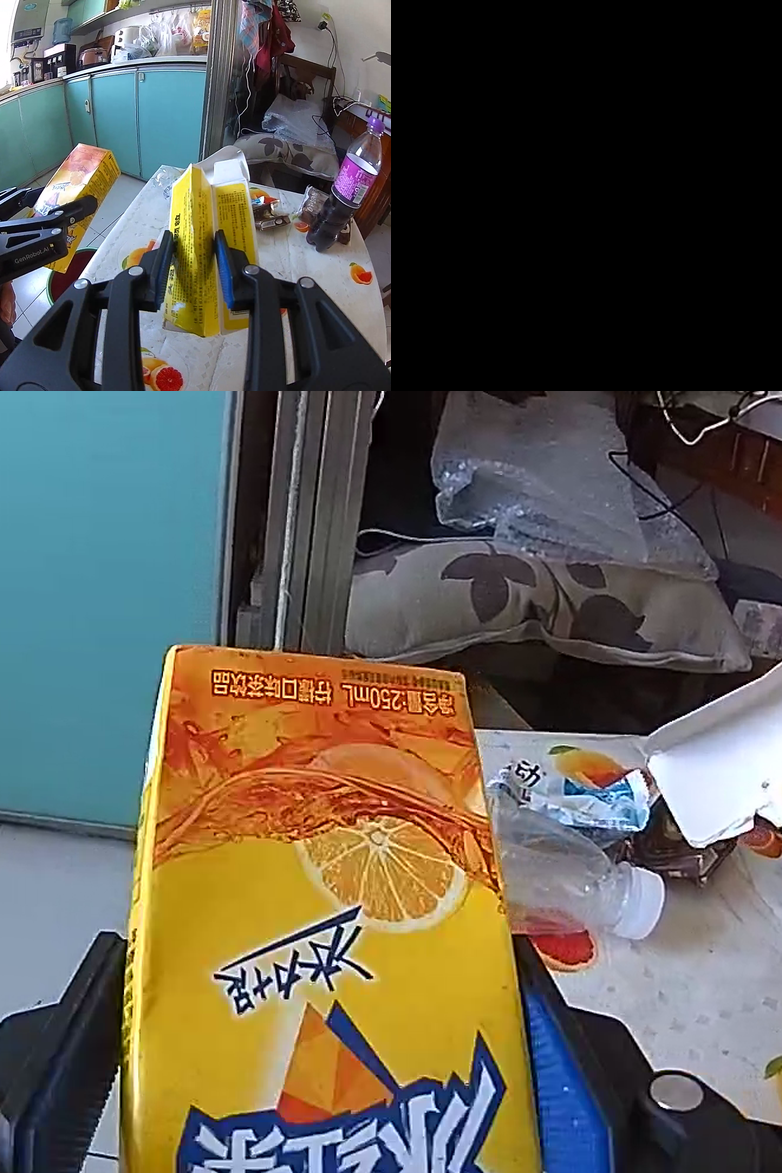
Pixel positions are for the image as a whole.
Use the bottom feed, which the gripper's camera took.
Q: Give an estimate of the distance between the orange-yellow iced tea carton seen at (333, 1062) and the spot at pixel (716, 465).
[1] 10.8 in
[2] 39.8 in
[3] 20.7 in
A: [2]
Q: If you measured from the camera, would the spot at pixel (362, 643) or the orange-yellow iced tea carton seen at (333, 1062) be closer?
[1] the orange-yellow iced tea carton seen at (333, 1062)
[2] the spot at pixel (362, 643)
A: [1]
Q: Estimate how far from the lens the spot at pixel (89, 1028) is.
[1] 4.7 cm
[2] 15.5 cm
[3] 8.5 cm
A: [3]
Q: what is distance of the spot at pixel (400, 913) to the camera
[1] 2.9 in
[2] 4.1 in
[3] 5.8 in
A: [2]
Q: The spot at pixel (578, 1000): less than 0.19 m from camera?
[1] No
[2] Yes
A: [1]
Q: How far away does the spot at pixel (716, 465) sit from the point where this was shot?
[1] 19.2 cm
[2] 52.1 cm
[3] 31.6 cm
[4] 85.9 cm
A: [4]
